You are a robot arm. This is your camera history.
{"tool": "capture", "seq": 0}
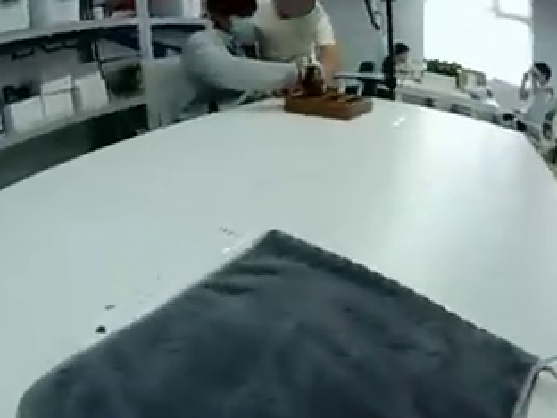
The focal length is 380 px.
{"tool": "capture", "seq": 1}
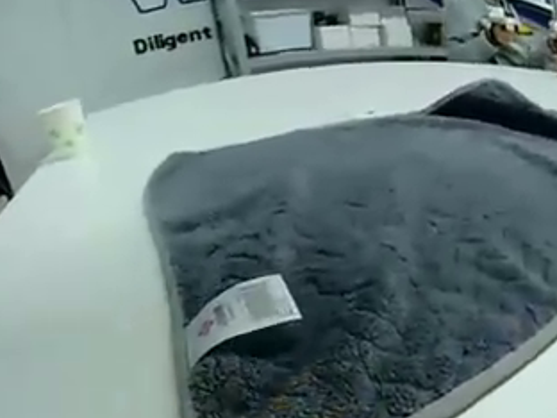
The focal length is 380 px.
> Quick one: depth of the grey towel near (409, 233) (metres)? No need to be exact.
Maybe 0.2 meters.
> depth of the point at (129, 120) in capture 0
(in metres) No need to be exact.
Maybe 2.9 meters.
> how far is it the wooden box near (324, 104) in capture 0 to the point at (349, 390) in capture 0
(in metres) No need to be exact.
They're about 1.2 meters apart.
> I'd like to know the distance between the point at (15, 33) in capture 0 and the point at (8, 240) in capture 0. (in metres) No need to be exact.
~1.6 meters
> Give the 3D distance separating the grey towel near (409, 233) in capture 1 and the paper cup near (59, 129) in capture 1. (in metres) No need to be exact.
approx 0.5 meters
